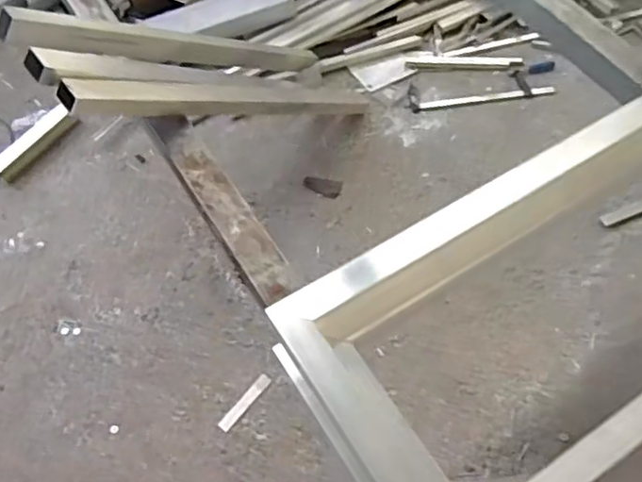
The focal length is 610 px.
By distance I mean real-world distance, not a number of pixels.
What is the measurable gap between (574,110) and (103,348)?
174.0 centimetres

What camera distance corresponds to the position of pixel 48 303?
5.438 ft

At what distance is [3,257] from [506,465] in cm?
146.0

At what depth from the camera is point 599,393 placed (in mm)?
1491

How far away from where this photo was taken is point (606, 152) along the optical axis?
1087mm

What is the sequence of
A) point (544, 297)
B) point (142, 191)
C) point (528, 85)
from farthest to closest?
point (528, 85)
point (142, 191)
point (544, 297)

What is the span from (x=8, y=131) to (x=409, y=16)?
145.8cm

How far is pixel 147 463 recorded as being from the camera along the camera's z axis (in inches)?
55.99

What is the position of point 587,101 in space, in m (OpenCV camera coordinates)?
(0.932, -0.488, 2.150)

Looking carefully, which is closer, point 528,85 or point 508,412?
point 508,412

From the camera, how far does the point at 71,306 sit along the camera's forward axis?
5.413 ft

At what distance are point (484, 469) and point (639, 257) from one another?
0.796 m

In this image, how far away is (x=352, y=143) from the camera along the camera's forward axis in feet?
6.468

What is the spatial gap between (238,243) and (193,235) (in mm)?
596

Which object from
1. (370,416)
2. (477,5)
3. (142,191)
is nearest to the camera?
(370,416)

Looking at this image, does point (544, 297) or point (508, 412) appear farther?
point (544, 297)

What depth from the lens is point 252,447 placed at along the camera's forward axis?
56.72 inches

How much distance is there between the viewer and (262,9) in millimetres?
2166

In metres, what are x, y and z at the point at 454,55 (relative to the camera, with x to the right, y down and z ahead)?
(0.482, -0.669, 2.215)

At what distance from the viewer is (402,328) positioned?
1.572 m

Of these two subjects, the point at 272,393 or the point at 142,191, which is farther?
the point at 142,191

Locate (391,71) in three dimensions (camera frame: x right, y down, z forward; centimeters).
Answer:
(24.8, -59.5, 215.5)

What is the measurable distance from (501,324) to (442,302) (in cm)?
16.1
